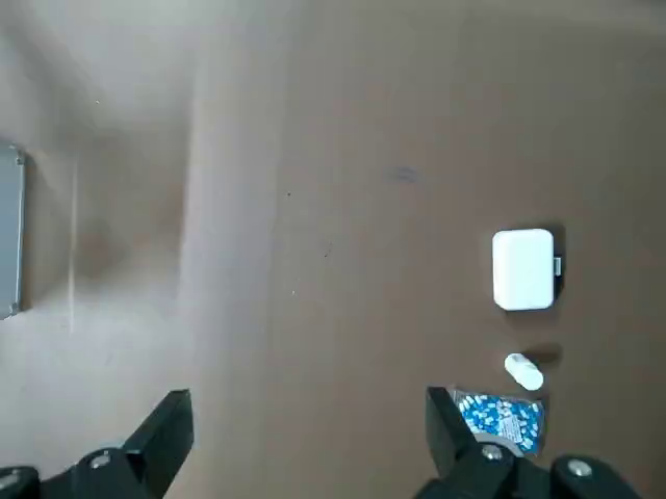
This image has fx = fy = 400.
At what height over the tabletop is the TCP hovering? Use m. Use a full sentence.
To bring its tips level with the tabletop, the hand must descend 0.426 m.
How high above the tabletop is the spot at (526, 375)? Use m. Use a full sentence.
The spot at (526, 375) is 0.052 m above the tabletop.
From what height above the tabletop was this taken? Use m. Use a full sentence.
The camera is 0.573 m above the tabletop.
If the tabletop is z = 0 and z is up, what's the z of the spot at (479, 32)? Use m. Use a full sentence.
Relative to the tabletop, the height of the spot at (479, 32) is 0.000 m.
